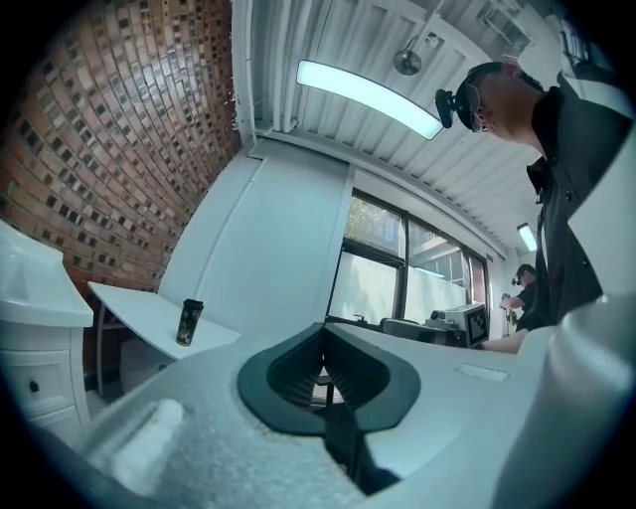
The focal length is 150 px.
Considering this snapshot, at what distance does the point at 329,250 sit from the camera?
1.296 metres

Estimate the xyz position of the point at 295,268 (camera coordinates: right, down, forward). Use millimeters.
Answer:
(-199, 141, 1186)

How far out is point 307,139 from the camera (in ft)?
5.036

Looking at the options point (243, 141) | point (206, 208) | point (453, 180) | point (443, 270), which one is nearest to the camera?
point (206, 208)

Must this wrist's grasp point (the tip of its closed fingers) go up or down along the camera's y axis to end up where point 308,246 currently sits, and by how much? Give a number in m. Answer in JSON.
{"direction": "up", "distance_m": 0.099}

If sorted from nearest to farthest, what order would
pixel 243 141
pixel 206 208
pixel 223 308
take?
pixel 223 308 < pixel 206 208 < pixel 243 141

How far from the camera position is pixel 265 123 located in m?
1.490

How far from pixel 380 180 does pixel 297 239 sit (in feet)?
4.467

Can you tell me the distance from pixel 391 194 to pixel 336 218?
109.2cm

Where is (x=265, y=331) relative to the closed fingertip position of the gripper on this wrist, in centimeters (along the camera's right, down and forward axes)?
(-40.6, 53.2, 87.3)

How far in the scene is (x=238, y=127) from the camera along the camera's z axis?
1.196 metres

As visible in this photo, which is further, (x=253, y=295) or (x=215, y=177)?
(x=215, y=177)

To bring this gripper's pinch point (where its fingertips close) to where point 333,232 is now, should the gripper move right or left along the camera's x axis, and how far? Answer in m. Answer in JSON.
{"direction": "right", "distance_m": 0.110}

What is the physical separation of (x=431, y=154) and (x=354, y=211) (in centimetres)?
127.5

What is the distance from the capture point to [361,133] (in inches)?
58.46

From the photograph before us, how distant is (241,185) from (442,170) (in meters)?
2.499

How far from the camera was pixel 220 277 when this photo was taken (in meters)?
1.023

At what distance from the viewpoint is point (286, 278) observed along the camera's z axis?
114.3 centimetres

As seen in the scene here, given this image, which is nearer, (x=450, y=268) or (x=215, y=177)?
(x=215, y=177)

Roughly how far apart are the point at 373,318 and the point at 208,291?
5.378 ft

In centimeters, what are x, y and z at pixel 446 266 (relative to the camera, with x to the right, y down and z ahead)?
(215.3, 26.6, 211.6)

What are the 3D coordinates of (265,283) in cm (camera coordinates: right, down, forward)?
(-41.7, 24.8, 109.4)

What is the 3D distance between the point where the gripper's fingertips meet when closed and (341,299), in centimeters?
153.4

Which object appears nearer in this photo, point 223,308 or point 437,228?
point 223,308

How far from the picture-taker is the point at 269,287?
1.093 m

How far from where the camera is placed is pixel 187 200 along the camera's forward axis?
979mm

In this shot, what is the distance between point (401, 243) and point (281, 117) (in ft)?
7.127
